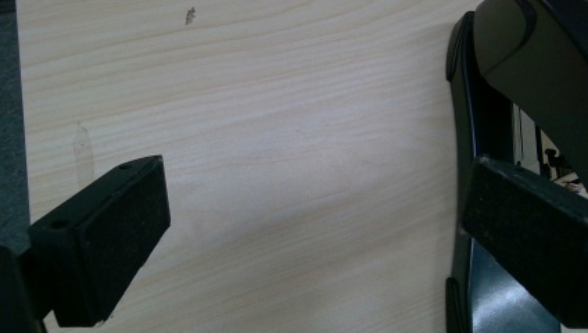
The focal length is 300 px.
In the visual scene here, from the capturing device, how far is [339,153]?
7.27 inches

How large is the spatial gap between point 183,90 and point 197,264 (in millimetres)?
108

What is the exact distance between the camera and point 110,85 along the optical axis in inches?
7.52

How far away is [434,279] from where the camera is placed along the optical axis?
0.537 ft

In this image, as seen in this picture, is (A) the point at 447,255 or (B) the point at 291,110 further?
(B) the point at 291,110

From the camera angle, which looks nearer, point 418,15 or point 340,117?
point 340,117

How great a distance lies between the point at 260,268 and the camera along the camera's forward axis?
161 mm

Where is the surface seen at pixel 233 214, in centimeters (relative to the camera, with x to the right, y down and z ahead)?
(-3.4, 2.7, 16.9)

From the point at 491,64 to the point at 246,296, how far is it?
0.628 feet

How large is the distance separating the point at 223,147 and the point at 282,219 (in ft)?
0.183

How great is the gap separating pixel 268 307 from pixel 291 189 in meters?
0.064

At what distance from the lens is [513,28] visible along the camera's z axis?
155 millimetres

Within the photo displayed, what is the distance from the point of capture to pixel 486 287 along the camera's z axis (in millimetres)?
158

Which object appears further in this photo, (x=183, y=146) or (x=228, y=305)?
(x=183, y=146)

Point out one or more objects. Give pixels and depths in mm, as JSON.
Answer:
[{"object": "stapler", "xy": [509, 89], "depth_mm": 167}]

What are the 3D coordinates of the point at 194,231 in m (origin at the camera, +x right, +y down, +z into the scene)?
(-0.054, 0.035, 0.165)

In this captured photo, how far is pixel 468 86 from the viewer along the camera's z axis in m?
0.190

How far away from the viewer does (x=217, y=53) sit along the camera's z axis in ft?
0.666
